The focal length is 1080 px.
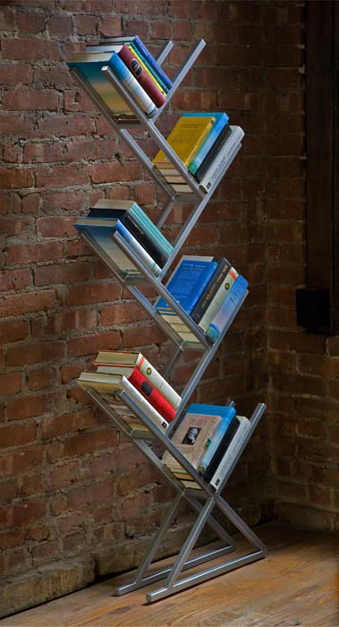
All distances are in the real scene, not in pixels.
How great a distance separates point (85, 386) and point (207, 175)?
722 mm

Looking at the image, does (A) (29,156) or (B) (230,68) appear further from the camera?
(B) (230,68)

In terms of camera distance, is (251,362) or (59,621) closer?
(59,621)

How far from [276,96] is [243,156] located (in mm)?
258

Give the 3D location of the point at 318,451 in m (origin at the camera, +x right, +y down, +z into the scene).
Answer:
(0.54, 0.50, 3.92)

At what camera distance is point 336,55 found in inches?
146

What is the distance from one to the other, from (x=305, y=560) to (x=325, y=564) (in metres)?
0.07

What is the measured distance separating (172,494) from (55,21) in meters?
1.61

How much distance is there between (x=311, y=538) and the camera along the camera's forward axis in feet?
12.6

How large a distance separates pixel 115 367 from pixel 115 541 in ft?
2.27

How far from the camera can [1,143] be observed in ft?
10.0

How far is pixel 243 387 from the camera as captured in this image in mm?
3957

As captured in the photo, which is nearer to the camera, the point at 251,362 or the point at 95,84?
the point at 95,84

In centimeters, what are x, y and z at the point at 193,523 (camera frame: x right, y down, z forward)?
(8, 73, 377)

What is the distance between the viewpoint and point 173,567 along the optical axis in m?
3.32

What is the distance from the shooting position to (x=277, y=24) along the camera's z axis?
3.86 meters

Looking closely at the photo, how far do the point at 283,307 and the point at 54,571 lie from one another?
1.30m

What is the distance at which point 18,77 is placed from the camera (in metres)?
3.08

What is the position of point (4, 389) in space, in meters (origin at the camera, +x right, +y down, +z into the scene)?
(-0.48, 0.22, 3.13)

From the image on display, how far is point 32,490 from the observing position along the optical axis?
323 centimetres

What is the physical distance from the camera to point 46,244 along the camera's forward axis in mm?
3217
